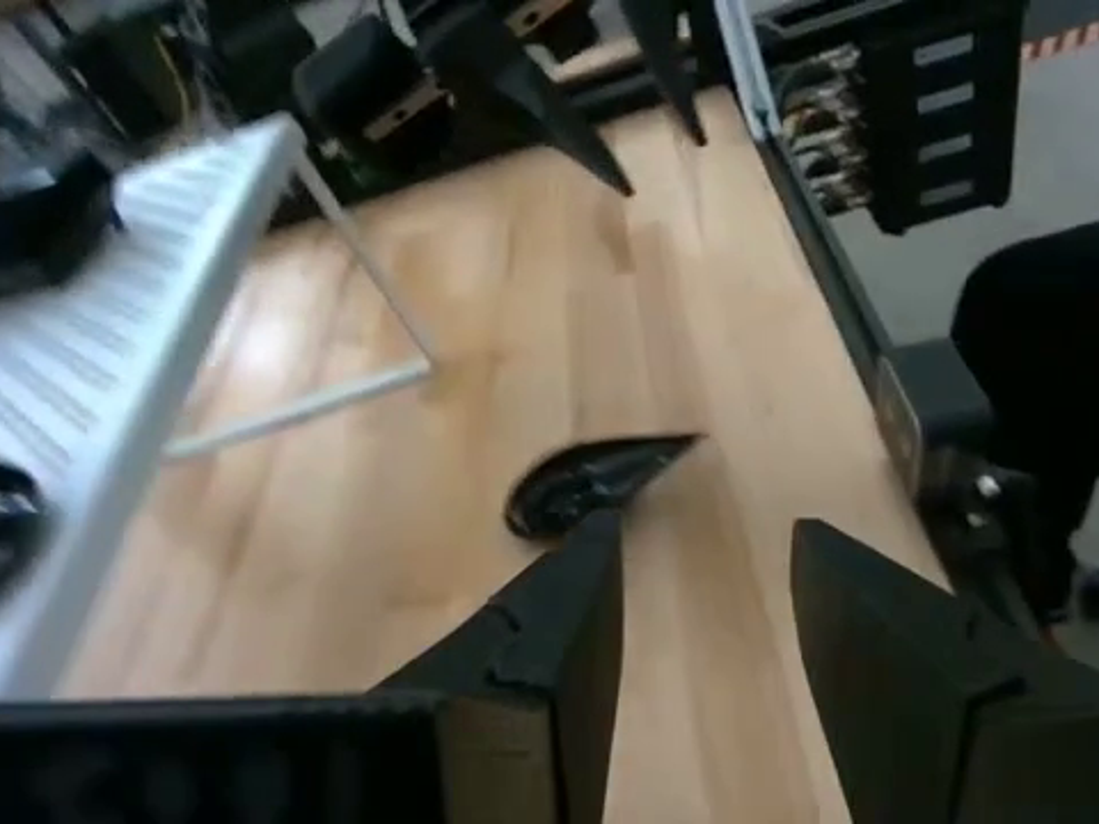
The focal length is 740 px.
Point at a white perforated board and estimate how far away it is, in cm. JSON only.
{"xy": [49, 378], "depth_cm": 23.2}
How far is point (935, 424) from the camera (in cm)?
24.6
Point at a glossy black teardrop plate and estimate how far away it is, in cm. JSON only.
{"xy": [587, 479], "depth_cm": 32.7}
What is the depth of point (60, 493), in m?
0.186
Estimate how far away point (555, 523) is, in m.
0.323
